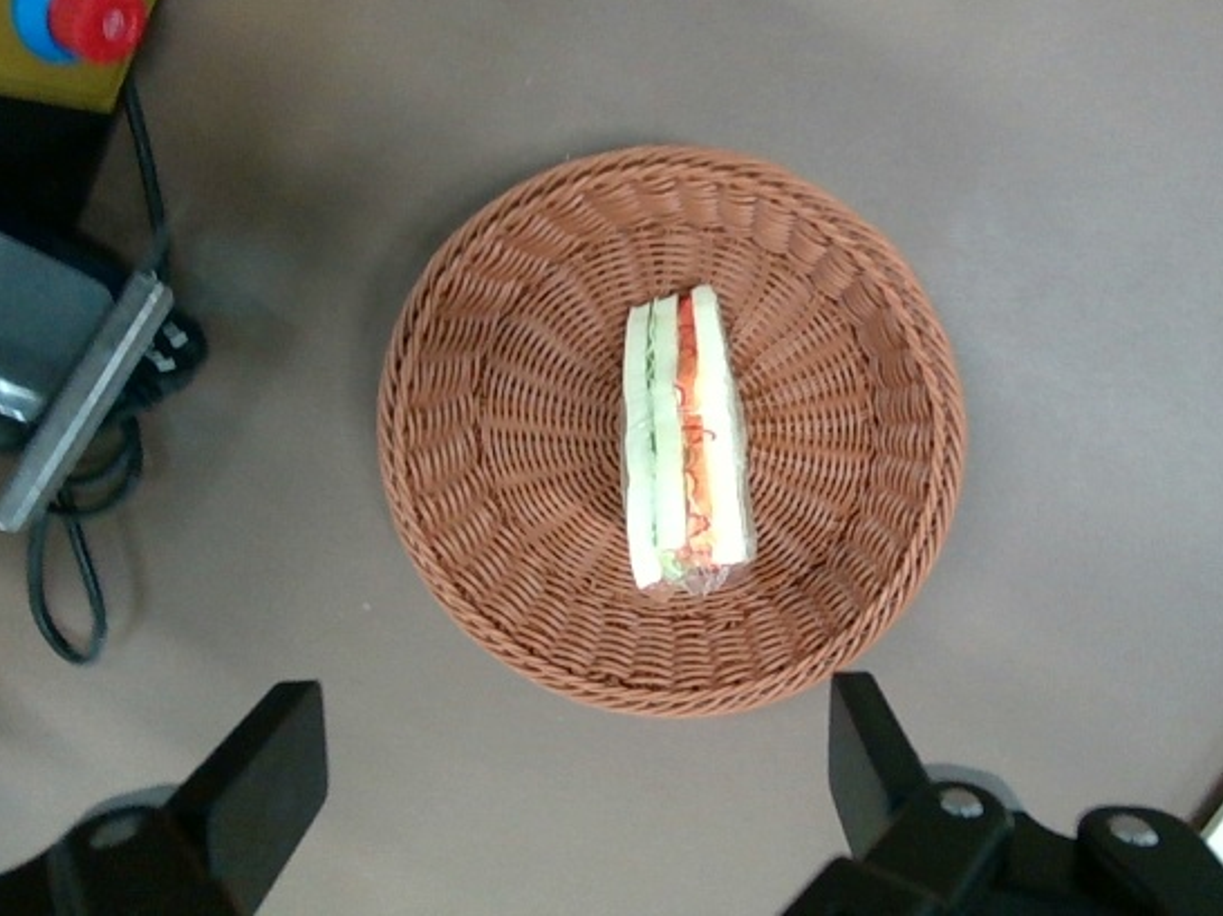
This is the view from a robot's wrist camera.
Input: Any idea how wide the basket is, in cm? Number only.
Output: 29.2
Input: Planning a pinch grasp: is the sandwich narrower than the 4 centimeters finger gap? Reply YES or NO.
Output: NO
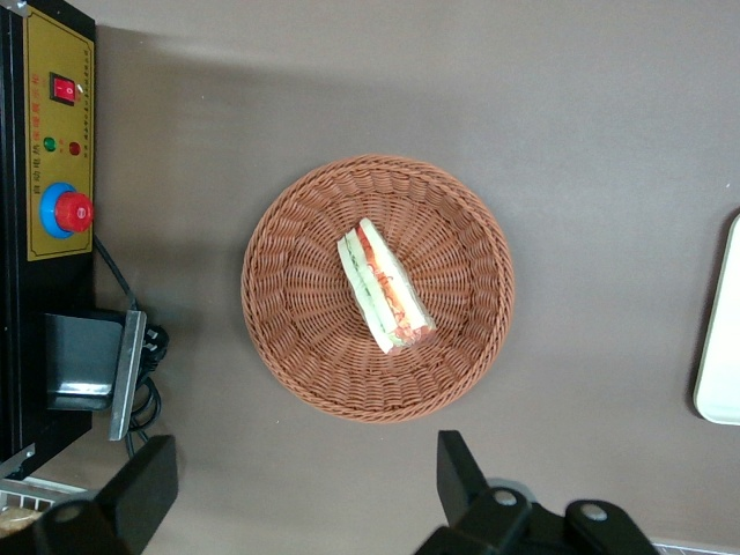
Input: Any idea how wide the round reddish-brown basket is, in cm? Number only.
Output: 29.2
